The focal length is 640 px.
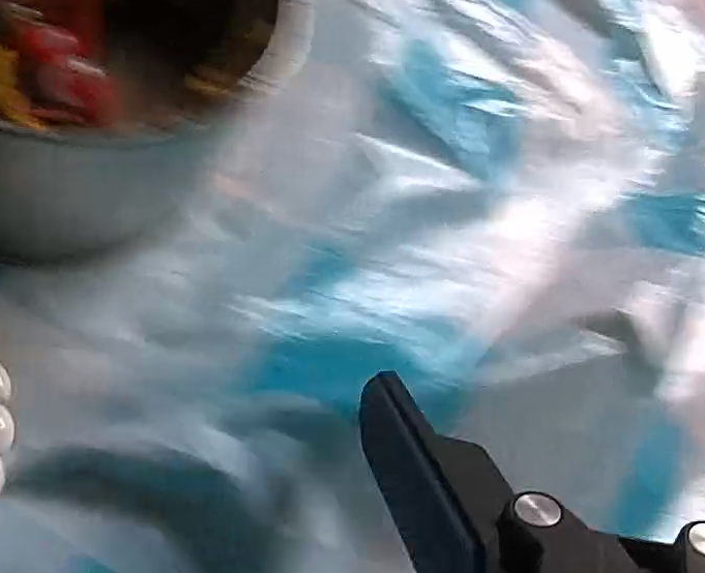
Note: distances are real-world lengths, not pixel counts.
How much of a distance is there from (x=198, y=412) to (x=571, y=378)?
0.096 m

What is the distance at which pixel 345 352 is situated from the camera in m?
0.146

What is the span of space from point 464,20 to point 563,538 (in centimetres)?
21.4

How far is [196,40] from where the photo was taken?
0.144m

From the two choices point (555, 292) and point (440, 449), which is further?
point (555, 292)

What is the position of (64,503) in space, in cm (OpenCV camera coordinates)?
(-5.0, 4.1, 10.3)

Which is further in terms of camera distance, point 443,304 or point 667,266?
point 667,266

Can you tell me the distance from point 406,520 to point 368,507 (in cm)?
3.0

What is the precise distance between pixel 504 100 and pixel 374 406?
0.156 meters

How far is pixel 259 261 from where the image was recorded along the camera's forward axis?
0.489 feet

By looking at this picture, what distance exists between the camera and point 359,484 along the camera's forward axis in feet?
0.408

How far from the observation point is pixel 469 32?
239 mm

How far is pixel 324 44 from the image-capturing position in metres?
0.189

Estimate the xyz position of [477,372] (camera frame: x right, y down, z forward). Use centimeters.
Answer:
(3.0, 2.0, 14.7)

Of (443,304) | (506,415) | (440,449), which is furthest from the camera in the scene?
(443,304)

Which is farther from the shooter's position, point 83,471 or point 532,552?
point 83,471

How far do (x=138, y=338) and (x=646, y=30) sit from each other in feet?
1.195

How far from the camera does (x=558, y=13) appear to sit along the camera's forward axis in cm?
30.0

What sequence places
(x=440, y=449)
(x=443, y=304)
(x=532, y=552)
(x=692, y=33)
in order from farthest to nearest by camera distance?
(x=692, y=33) > (x=443, y=304) > (x=440, y=449) > (x=532, y=552)

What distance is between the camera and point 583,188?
229 millimetres

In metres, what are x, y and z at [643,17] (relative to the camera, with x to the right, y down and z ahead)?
(0.200, -0.162, 0.357)

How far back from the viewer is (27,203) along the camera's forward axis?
4.10 inches

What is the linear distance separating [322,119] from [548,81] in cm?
12.7
